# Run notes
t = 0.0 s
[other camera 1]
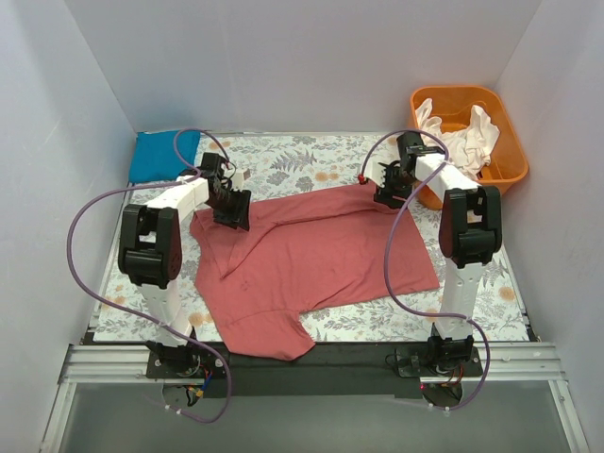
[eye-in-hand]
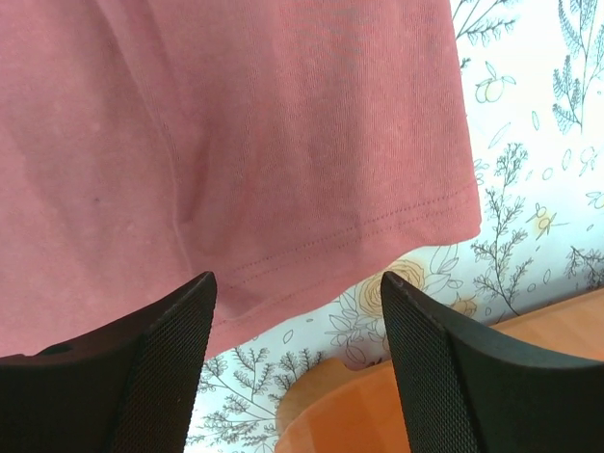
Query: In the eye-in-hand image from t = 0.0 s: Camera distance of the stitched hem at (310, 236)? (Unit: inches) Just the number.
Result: 6.9
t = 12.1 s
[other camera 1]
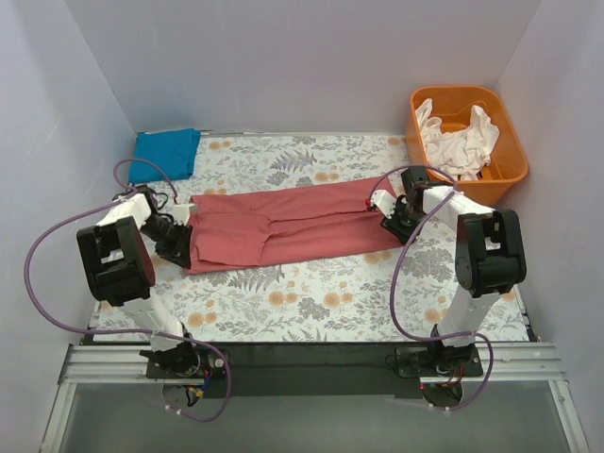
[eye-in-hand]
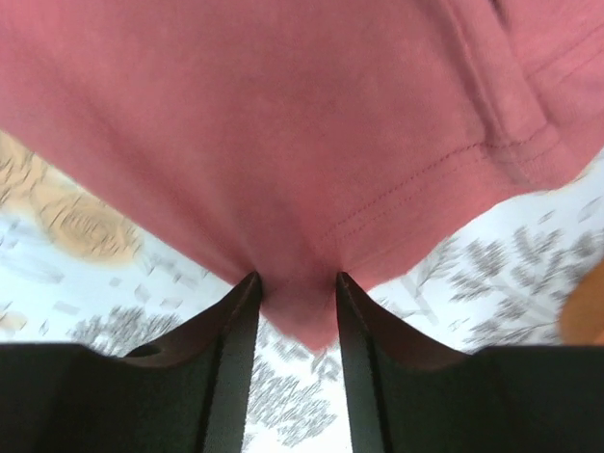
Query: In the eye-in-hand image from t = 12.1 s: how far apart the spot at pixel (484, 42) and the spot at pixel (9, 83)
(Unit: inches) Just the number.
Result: 5.3
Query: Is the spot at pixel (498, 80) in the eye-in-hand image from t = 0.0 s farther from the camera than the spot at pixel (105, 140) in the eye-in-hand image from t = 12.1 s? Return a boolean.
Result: True
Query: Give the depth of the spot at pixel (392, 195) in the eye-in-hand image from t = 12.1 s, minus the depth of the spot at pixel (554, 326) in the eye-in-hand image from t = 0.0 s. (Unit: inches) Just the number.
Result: -2.6
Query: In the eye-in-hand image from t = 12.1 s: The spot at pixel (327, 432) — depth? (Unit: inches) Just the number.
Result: 9.1
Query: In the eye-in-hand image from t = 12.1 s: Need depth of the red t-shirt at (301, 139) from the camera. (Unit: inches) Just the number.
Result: 4.8
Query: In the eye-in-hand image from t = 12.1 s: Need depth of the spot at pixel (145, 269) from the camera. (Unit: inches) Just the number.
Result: 5.7
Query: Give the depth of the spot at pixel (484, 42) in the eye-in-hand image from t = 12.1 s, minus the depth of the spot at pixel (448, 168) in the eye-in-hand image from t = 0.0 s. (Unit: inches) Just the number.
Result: -2.5
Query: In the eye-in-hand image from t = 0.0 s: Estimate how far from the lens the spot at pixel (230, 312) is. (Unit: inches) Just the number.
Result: 7.3
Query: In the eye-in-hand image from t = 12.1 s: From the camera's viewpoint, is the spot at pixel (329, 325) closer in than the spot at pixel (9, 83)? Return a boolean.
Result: False
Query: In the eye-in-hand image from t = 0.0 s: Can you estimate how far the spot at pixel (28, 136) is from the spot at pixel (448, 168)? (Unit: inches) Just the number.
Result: 6.5
